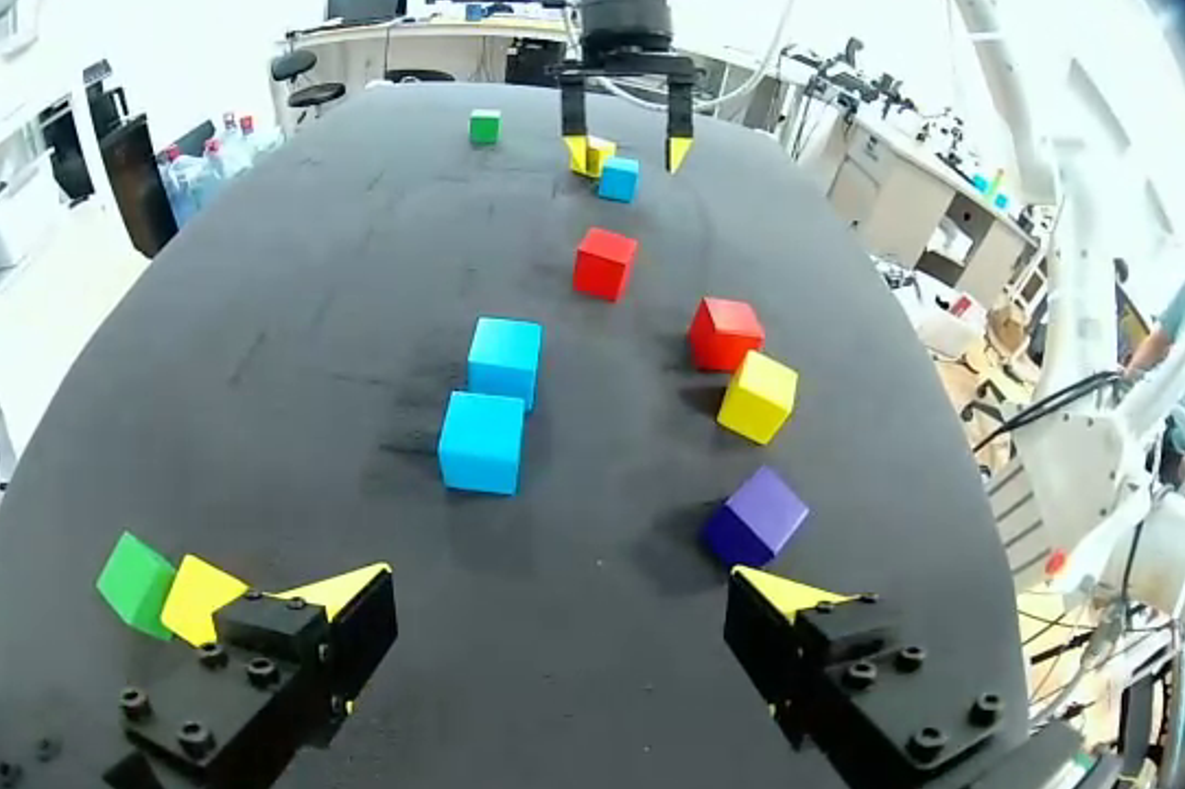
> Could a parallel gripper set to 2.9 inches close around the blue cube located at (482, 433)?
Yes
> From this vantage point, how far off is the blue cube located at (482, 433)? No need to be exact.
7 inches
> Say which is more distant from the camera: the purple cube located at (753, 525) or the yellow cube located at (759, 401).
The yellow cube
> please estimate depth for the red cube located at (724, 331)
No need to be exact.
9 inches
